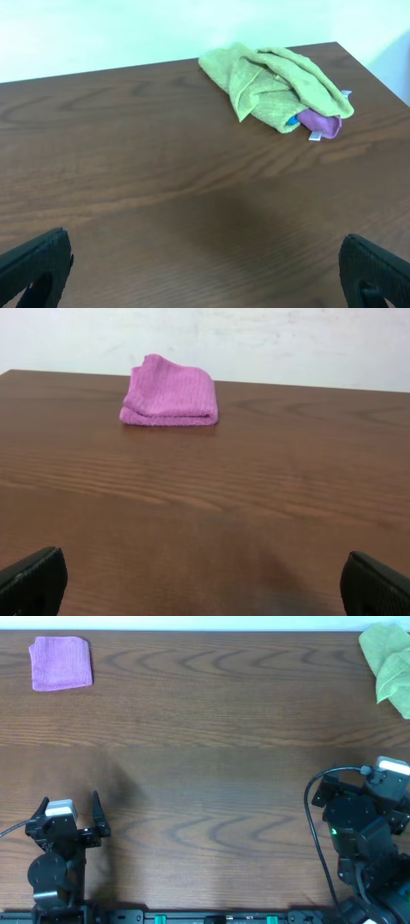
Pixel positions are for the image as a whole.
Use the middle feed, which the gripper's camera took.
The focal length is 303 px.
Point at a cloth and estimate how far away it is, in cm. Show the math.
Location: (170, 395)
Edge pixels: (128, 389), (214, 389)
Size in the image = 214 − 128 = 86 px
True size ≈ 14.3 cm
Distance from the camera = focal length × true size / size in the image = 303 × 14.3 / 86 = 50.4 cm
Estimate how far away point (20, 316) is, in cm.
64.3
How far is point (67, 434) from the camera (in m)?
0.456
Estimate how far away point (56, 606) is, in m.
0.091
